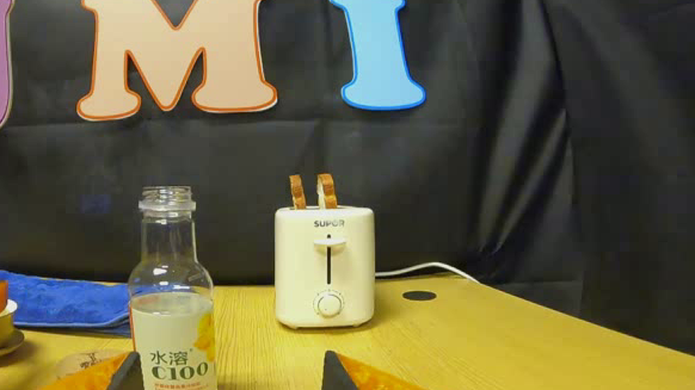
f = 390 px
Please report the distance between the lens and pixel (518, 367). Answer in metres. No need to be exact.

0.34

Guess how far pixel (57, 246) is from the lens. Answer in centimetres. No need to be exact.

59

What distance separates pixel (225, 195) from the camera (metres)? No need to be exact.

0.67

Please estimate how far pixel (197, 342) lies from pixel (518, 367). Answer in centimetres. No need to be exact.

33

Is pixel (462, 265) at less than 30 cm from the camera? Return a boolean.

False

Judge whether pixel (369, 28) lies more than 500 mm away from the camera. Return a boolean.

True

